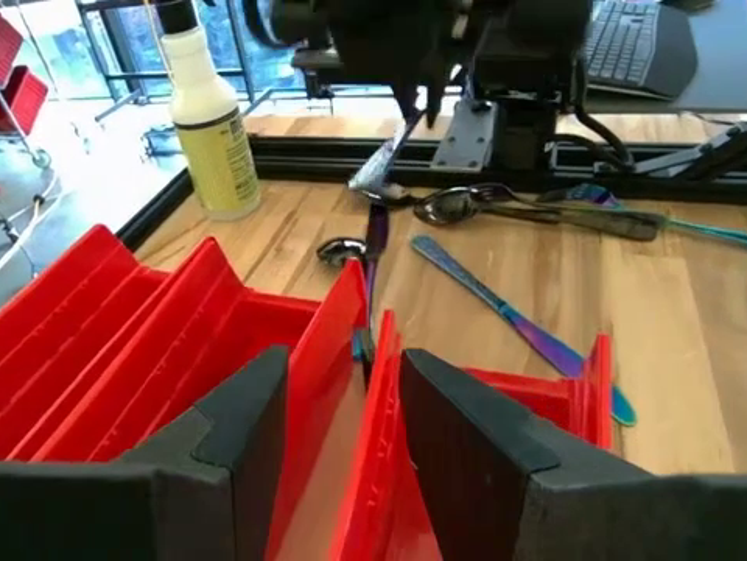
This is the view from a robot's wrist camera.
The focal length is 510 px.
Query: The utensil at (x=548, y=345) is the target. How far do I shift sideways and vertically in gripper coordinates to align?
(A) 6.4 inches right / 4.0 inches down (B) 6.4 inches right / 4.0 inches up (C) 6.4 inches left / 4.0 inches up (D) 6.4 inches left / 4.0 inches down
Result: (A) 6.4 inches right / 4.0 inches down
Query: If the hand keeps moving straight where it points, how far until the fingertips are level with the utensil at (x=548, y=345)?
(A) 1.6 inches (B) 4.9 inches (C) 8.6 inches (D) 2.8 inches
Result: (C) 8.6 inches
